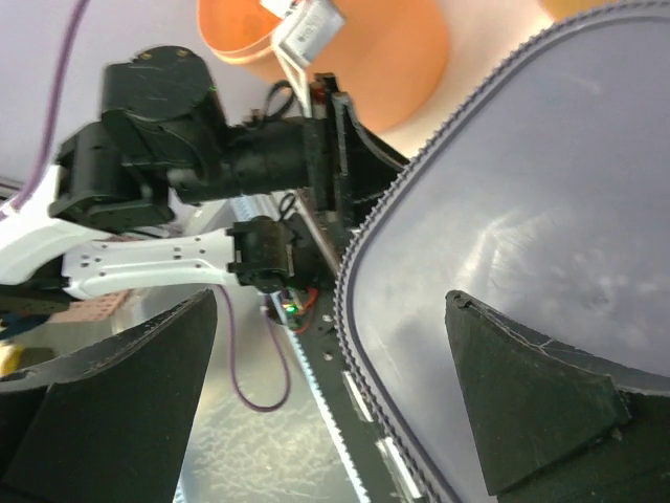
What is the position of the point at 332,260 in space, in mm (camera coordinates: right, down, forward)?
(-4, 11, 594)

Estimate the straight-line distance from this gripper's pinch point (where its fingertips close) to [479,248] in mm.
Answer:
77

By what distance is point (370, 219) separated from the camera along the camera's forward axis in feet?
0.682

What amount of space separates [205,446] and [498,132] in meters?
0.690

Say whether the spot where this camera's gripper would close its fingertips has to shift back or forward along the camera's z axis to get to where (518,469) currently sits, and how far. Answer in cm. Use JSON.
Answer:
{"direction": "back", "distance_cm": 5.7}

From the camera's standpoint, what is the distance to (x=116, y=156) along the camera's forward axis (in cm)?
29.1

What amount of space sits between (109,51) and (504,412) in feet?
2.160

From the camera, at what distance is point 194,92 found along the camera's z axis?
23.5 centimetres

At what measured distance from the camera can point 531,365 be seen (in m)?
0.086

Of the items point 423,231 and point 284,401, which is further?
point 284,401

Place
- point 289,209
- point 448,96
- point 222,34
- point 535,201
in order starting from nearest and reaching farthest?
1. point 535,201
2. point 222,34
3. point 448,96
4. point 289,209

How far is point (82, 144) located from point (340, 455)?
452 mm

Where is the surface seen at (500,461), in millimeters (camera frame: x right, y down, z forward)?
(42, 52, 102)

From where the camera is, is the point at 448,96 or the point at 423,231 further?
the point at 448,96

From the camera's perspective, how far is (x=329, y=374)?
559 millimetres

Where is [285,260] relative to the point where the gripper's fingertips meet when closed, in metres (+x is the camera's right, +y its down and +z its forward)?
(-0.060, -0.007, 0.363)

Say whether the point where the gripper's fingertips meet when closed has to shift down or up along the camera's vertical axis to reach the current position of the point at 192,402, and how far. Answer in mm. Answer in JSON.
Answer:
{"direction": "down", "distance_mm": 29}

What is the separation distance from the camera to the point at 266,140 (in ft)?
0.963

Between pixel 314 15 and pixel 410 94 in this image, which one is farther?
pixel 410 94

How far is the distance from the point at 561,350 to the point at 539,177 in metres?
0.107

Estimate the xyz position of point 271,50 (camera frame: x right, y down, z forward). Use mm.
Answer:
(-63, -200, 402)

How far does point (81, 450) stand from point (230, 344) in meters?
0.652

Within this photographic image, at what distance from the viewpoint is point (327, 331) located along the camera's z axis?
0.572m

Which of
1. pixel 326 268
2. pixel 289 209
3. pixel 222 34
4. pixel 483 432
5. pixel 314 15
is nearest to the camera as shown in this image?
pixel 483 432

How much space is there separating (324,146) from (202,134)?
8.2 cm

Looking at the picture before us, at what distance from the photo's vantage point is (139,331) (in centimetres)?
10.2

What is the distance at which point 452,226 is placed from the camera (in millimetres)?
189
